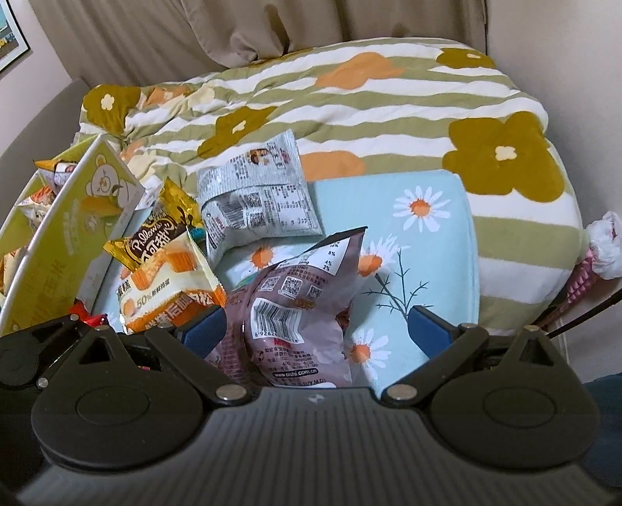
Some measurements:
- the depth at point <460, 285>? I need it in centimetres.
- around 18.3cm
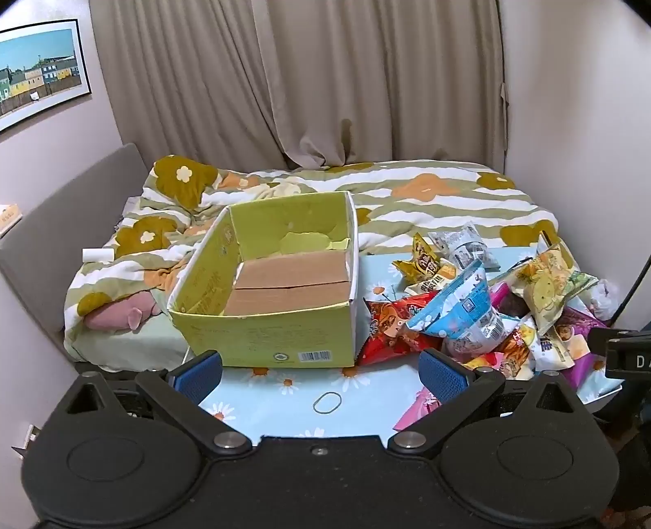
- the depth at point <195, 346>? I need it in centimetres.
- around 38.5cm
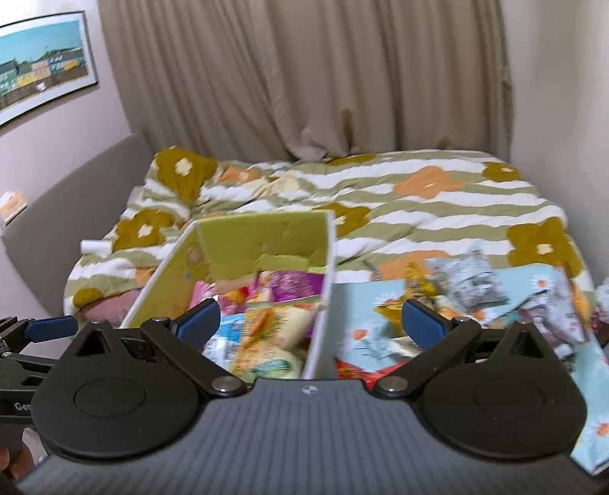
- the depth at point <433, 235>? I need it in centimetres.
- around 79.9cm
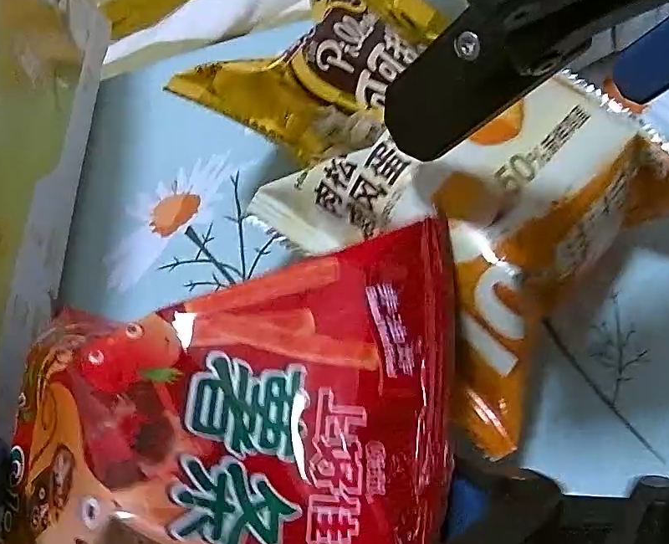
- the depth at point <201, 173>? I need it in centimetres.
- around 23.9cm
